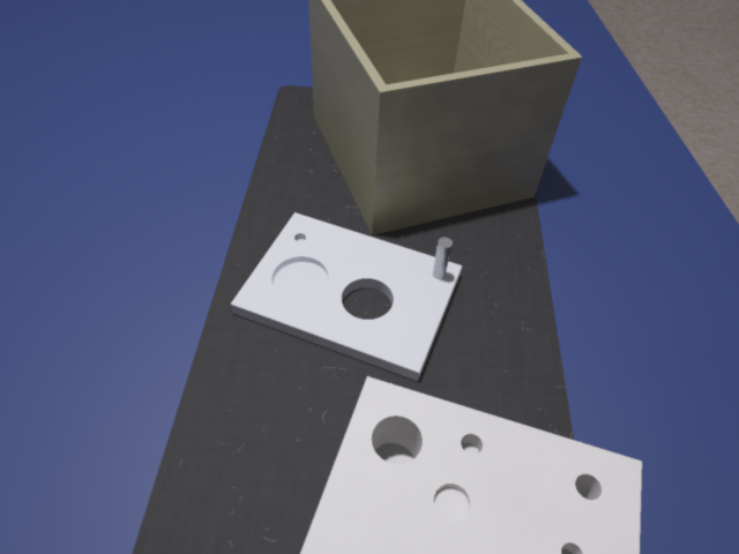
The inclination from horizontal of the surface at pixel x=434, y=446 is 0°.
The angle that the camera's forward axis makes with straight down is 39°.
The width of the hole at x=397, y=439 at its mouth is 1 inch.
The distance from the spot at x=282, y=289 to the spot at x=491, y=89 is 8 inches.
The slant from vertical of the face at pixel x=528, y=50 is 0°.
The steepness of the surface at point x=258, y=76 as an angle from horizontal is 0°.
